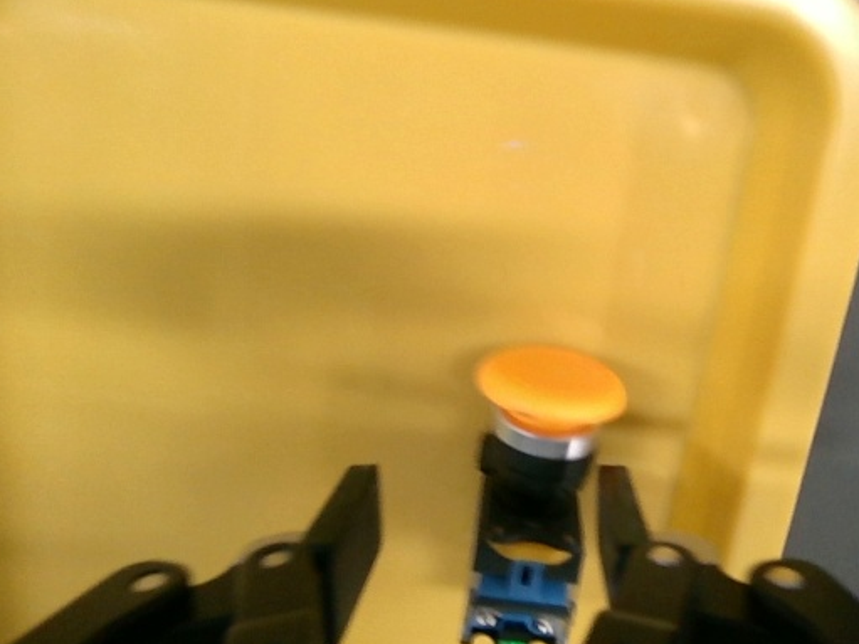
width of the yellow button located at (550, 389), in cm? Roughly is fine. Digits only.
4
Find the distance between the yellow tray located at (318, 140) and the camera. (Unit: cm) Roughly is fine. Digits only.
18
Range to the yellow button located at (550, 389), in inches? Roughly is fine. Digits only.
6
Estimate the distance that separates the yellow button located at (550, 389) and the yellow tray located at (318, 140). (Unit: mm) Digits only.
91
